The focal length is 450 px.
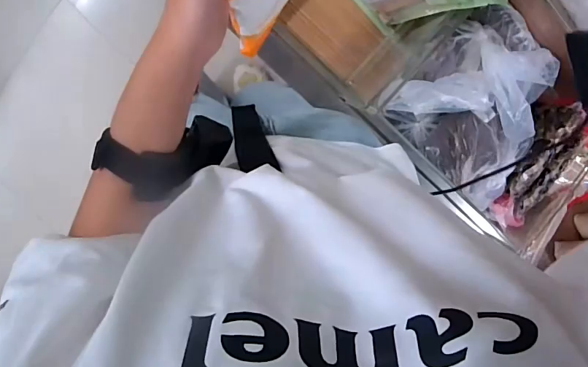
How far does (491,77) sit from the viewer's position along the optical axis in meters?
0.514

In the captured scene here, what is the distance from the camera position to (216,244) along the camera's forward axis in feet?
0.808

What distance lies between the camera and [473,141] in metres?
0.538

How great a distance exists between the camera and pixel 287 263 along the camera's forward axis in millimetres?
236

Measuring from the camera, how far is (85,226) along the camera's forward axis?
305mm

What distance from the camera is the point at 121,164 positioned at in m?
0.290

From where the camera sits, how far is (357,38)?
0.604 meters

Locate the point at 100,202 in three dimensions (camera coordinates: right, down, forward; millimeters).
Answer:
(-139, 17, 300)

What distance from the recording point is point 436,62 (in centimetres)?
51.6

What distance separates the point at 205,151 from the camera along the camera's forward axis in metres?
0.331

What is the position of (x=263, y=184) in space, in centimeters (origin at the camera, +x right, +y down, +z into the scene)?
(-2.0, 0.1, 29.8)

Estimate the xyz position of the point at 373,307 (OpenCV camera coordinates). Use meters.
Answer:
(0.037, 0.060, 0.209)
